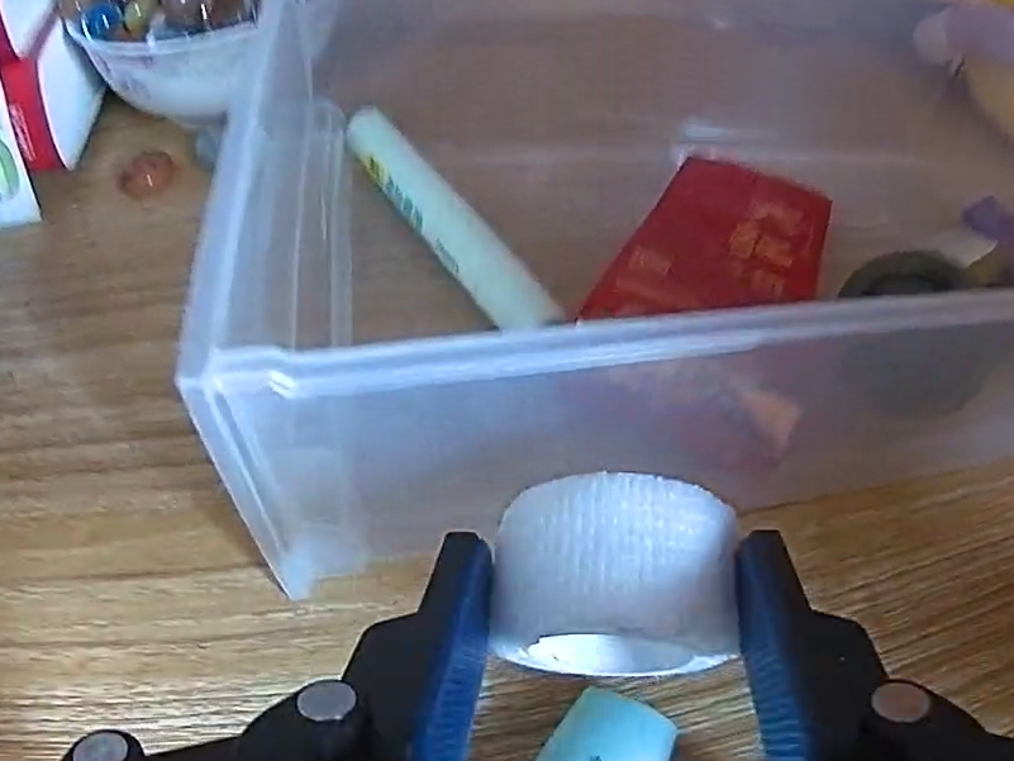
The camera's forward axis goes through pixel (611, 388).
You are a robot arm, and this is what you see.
(1) Determine the vector, in centimetres, from the camera's origin to the white roll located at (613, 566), with components along x right, y down, z forward.
Solution: (-0.1, 3.0, 10.8)
(2) Express the location of the red packet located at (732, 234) relative to the camera as a 3D vector in centimetres, with the axes being x right, y down, z forward.
Solution: (3.5, -3.8, 23.4)
